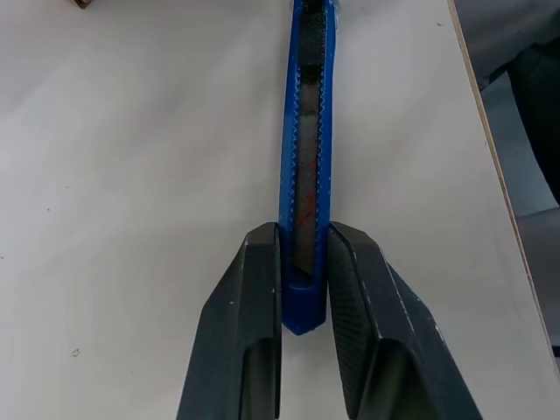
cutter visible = Yes
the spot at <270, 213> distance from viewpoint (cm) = 10
